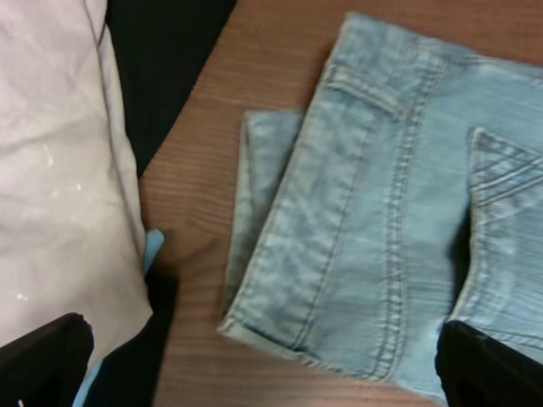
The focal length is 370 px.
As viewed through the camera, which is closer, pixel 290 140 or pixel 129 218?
pixel 129 218

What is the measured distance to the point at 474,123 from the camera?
0.807 ft

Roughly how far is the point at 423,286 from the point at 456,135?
0.10 metres

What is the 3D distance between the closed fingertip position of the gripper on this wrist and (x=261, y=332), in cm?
14.1

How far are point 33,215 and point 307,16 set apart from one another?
0.702ft

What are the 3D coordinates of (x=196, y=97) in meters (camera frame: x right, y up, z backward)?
(-0.051, 0.071, -0.246)

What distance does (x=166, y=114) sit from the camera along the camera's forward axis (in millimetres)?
238

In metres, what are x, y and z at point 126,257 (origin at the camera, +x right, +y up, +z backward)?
(-0.078, -0.029, -0.196)

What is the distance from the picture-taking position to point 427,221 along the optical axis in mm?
238

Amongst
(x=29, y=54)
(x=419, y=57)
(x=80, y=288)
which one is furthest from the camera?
(x=419, y=57)

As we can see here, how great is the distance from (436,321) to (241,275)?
0.12 metres

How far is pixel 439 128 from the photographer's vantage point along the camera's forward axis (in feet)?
0.81

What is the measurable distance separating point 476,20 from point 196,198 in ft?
0.75

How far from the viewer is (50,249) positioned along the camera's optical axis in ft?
0.64

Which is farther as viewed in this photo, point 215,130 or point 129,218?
point 215,130

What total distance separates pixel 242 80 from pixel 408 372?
0.705ft

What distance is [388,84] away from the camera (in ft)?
0.82

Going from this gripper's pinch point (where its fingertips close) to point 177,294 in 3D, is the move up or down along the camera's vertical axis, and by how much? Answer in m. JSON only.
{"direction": "down", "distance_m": 0.023}

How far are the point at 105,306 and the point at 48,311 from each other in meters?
0.03

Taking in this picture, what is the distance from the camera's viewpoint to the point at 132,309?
19.3cm

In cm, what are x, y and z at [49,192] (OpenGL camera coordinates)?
(-12.3, 0.6, -20.0)

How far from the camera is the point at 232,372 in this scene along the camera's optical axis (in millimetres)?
225

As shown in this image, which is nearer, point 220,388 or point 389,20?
point 220,388

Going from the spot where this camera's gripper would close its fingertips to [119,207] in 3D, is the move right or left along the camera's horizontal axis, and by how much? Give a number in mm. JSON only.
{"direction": "left", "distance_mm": 82}

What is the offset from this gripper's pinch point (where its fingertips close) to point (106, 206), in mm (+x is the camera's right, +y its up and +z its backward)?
(-88, 32, -105)

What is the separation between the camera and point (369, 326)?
0.23 meters

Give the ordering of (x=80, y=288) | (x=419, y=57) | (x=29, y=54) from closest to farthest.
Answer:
(x=80, y=288), (x=29, y=54), (x=419, y=57)
